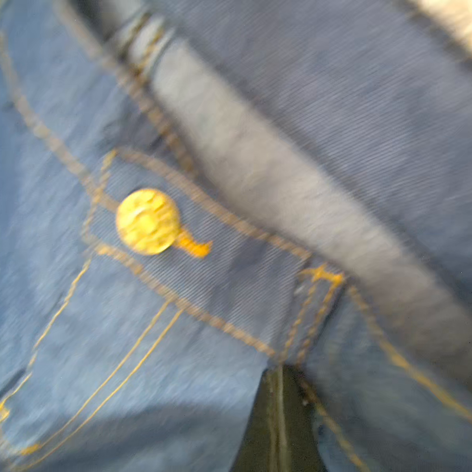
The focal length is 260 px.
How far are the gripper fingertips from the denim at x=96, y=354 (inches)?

About 3.0 inches

